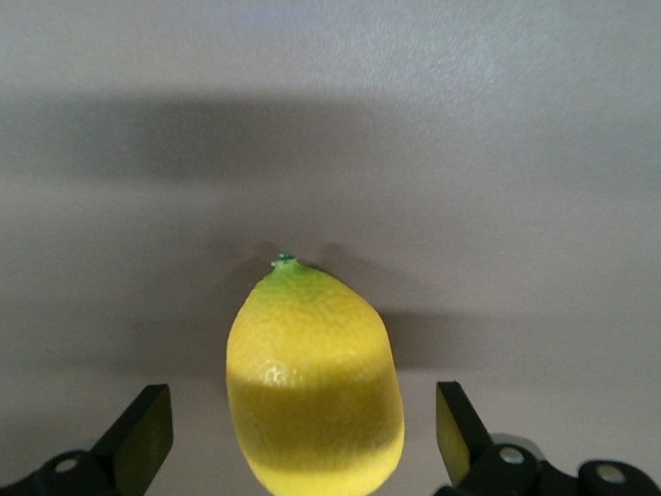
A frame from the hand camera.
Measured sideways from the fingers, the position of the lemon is 0.5 cm right.
